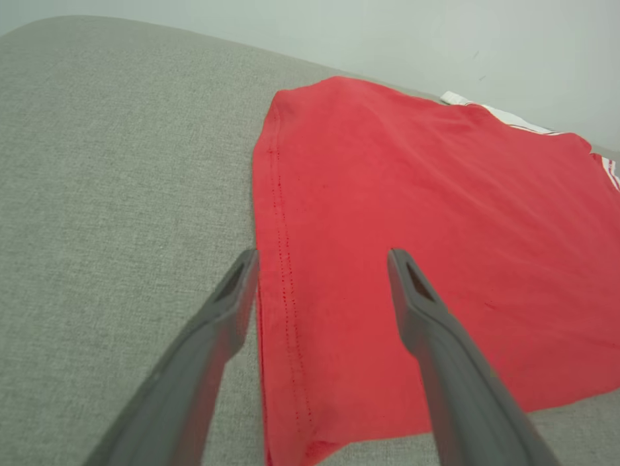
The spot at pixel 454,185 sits 24.7 cm from the camera.
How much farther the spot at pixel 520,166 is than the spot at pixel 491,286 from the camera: 9.8 cm.
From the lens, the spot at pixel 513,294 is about 20.0 cm away.
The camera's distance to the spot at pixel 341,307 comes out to 17.2 cm.
